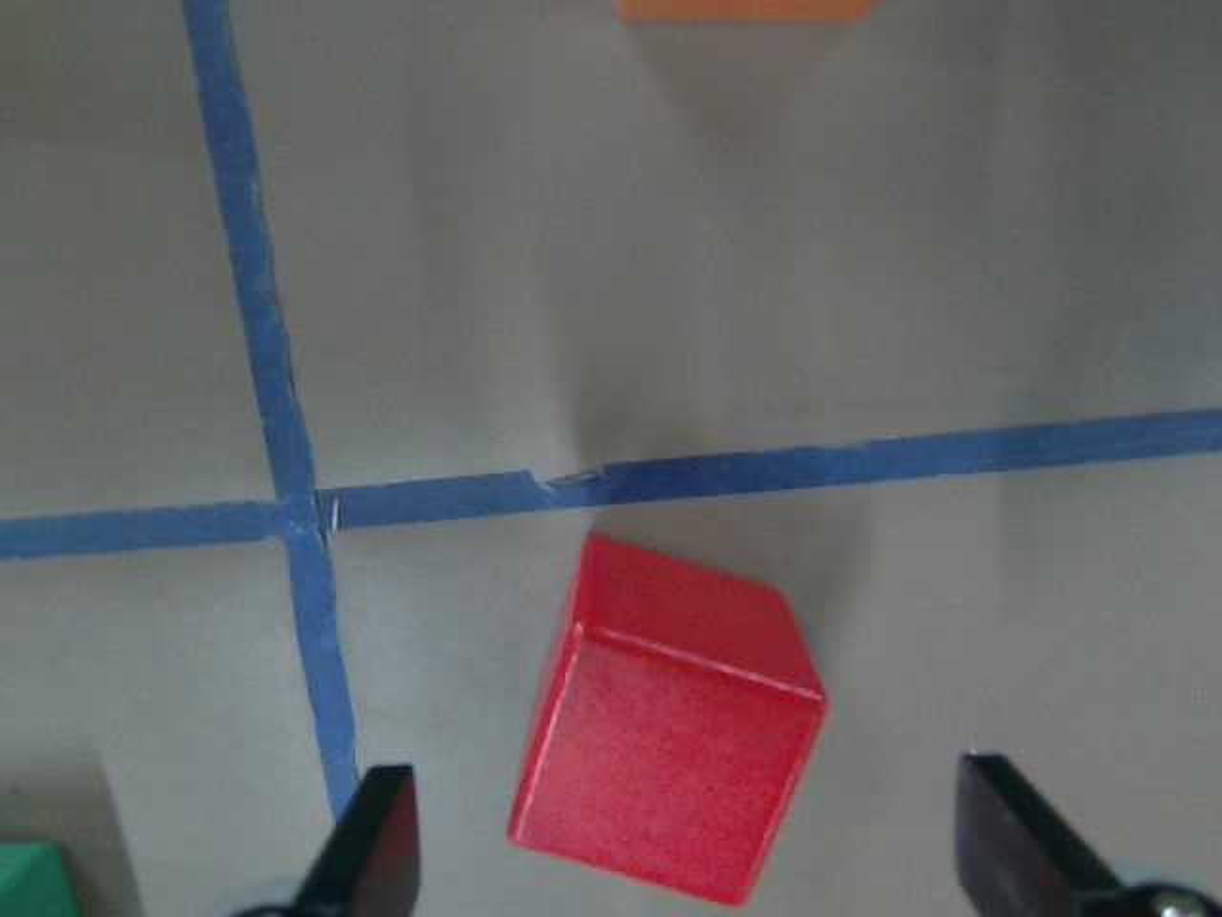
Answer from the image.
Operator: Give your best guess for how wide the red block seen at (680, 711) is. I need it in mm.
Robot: 51 mm
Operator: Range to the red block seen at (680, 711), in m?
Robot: 0.162 m
